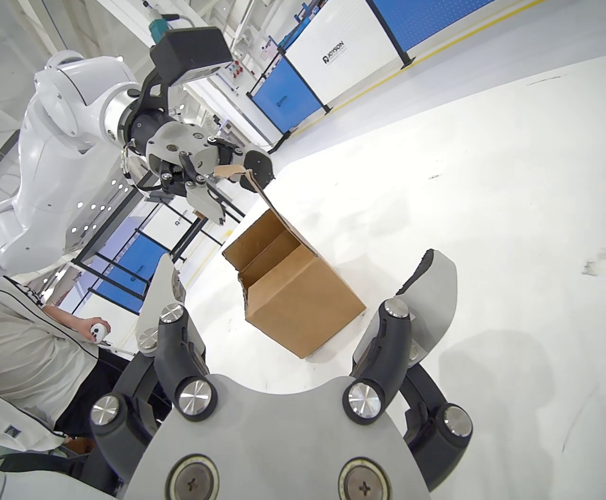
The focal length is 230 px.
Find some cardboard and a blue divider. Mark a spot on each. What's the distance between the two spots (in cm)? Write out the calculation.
Cardboard: at (297, 301), depth ~ 18.7 cm
Blue divider: at (285, 98), depth ~ 355.7 cm
Offset across the image ~ 242.5 cm
Depth offset = 355.7 - 18.7 = 337.0 cm
Total distance = sqrt(offset across the image**2 + depth offset**2) = sqrt(242.5**2 + 337.0**2) = 415.2 cm
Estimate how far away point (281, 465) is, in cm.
4.9
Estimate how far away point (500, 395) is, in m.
0.111
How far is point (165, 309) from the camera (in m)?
0.088
